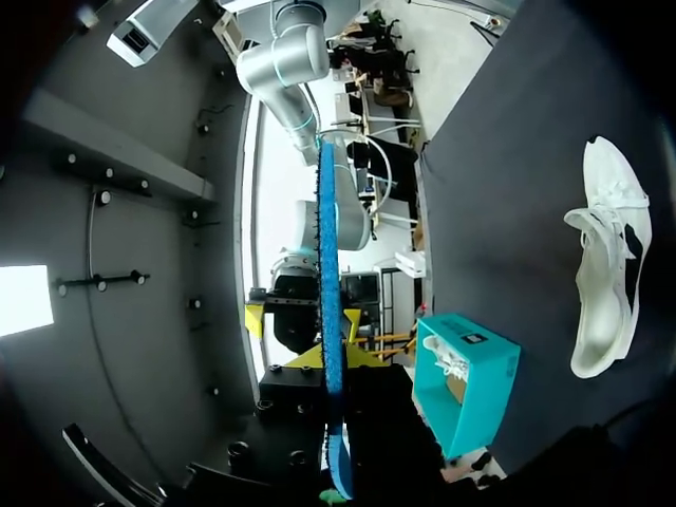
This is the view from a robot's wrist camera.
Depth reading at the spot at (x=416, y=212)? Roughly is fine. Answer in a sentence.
The z-distance from the camera to the spot at (x=416, y=212) is 3.0 m.
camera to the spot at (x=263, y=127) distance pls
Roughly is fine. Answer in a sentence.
The spot at (x=263, y=127) sits 3.3 m from the camera.
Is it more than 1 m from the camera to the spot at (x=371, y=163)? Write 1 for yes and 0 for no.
1
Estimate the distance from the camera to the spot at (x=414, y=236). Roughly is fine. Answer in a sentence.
The camera sees the spot at (x=414, y=236) at a depth of 2.9 m.
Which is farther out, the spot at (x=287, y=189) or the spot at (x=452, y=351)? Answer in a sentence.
Of the spot at (x=287, y=189) and the spot at (x=452, y=351), the more remote from the camera is the spot at (x=287, y=189).
